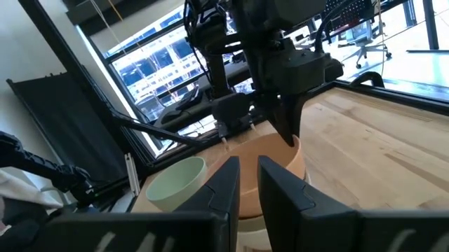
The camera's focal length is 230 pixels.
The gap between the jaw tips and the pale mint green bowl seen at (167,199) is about 408 millimeters.
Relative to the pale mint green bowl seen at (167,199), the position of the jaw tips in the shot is higher.
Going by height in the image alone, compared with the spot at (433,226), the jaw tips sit higher.
